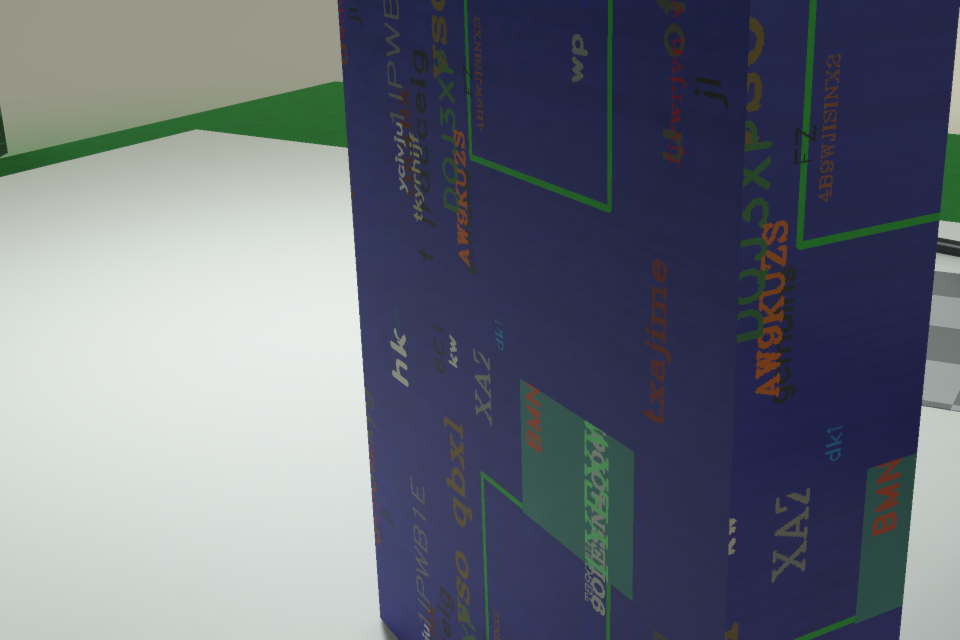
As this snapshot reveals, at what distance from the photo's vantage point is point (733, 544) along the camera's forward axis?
25.6 centimetres

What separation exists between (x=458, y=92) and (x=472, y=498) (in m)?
0.118

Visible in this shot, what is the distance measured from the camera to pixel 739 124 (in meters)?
0.228

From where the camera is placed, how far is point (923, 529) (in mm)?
507

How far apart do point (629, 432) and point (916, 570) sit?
24.8 centimetres

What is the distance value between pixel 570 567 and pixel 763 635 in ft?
0.206

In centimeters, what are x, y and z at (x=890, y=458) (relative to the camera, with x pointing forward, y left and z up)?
(27.2, -8.9, -3.0)

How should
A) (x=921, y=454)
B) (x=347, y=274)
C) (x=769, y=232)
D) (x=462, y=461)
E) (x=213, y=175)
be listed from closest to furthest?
(x=769, y=232), (x=462, y=461), (x=921, y=454), (x=347, y=274), (x=213, y=175)

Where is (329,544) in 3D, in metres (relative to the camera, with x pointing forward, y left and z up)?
(0.511, 0.061, -0.092)

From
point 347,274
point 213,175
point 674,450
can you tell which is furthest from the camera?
point 213,175

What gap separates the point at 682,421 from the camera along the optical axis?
262 mm

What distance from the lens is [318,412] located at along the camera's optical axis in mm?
637

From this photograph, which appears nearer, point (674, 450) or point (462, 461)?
point (674, 450)

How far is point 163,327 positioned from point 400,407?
15.77 inches

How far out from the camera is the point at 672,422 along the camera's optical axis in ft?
0.870

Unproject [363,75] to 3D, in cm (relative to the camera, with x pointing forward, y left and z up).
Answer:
(37.7, 3.5, 7.4)

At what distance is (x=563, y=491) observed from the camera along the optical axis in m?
0.314

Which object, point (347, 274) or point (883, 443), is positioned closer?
point (883, 443)

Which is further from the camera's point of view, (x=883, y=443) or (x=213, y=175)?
(x=213, y=175)

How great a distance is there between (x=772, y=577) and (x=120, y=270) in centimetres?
69.5

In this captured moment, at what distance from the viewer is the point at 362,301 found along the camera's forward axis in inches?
16.27

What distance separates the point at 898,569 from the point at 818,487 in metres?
0.038

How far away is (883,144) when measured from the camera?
244 mm
